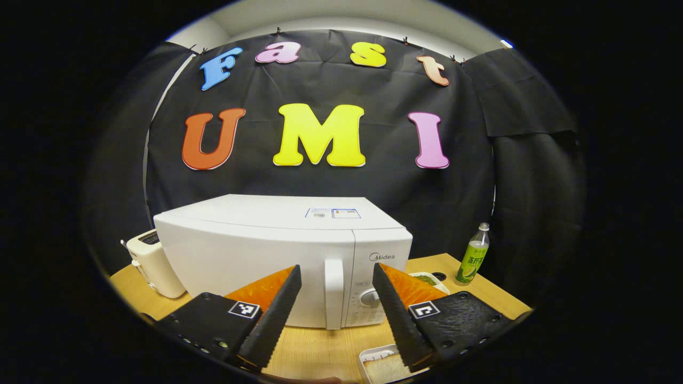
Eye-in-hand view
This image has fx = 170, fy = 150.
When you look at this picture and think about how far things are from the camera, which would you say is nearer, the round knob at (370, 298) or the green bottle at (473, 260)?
the round knob

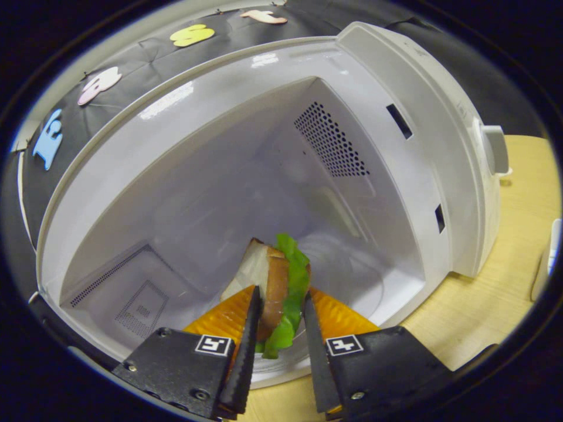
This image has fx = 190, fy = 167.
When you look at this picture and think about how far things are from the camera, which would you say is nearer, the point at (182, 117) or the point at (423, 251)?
the point at (182, 117)

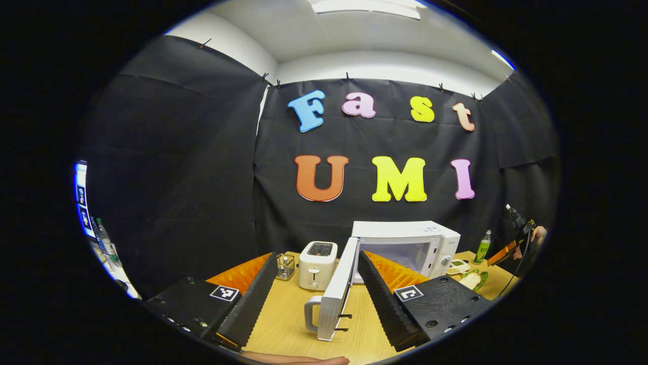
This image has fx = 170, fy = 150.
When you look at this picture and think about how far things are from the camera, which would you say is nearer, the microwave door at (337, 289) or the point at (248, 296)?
the point at (248, 296)

